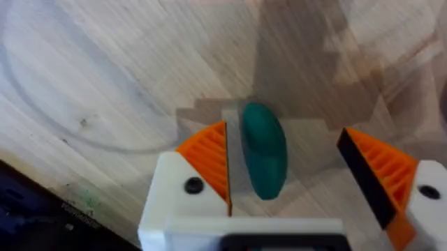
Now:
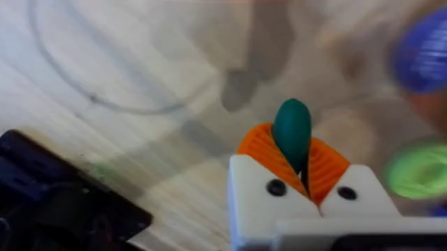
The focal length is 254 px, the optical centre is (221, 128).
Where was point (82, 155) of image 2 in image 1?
[68, 185]
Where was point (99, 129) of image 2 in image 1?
[89, 157]
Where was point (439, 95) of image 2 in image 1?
out of view
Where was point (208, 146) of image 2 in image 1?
hidden
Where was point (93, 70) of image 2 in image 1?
[84, 88]
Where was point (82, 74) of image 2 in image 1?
[69, 91]
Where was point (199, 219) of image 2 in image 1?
out of view
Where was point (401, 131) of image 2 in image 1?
out of view
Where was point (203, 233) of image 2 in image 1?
out of view
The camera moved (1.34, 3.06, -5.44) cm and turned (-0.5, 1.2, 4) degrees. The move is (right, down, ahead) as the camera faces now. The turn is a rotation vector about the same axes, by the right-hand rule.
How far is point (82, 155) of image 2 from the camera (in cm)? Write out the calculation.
Match in image 1: (68, 185)
Lens distortion: small
With the camera's turn undone = (68, 185) rotated by (0.5, -1.2, -4) degrees = (65, 194)
Shift in y = 194 − 155 = 39 px
Pixels from centre = 194 − 128 = 66 px
Depth = (focal length × move down − pixels from centre × move ahead) / shift = (254 × 3.06 − 66 × (-5.44)) / 39 = (777.24 − (-359.04)) / 39 = 1136.28 / 39 = 29.1 cm
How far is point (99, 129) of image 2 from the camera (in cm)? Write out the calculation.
Match in image 1: (89, 157)
Lens distortion: small
With the camera's turn undone = (89, 157) rotated by (0.5, -1.2, -4) degrees = (85, 164)
Shift in y = 164 − 129 = 35 px
Pixels from centre = 164 − 128 = 36 px
Depth = (focal length × move down − pixels from centre × move ahead) / shift = (254 × 3.06 − 36 × (-5.44)) / 35 = (777.24 − (-195.84)) / 35 = 973.08 / 35 = 27.8 cm
